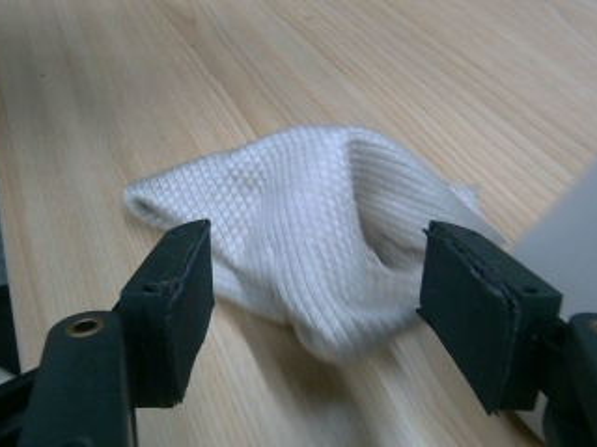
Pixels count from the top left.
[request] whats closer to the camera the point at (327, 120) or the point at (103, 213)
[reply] The point at (103, 213).
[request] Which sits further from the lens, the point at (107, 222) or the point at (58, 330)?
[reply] The point at (107, 222).
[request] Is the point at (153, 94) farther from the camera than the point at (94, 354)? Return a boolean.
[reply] True
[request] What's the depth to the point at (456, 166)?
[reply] Roughly 19.2 centimeters.
